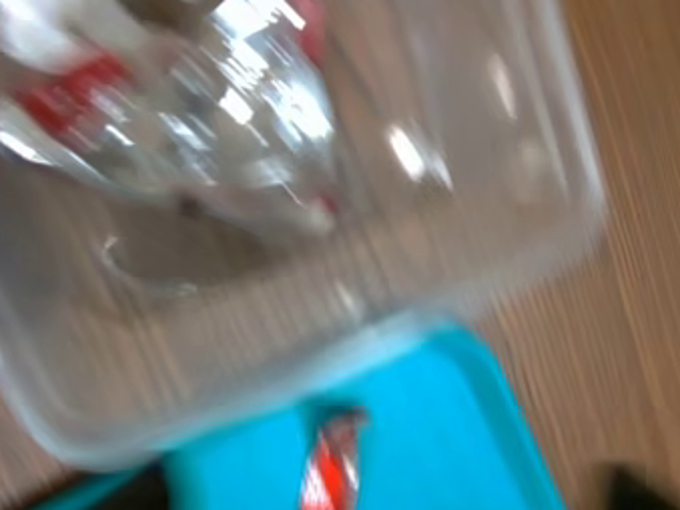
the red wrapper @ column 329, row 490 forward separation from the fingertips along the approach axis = 14.8 centimetres
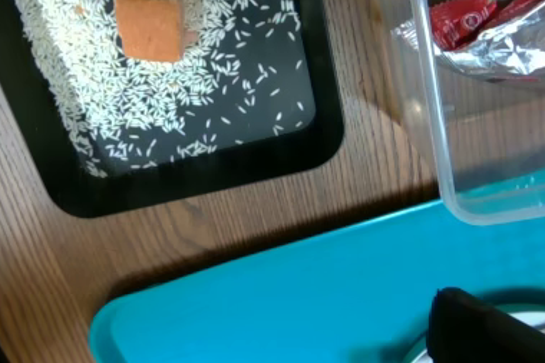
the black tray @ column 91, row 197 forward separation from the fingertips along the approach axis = 19.4 centimetres
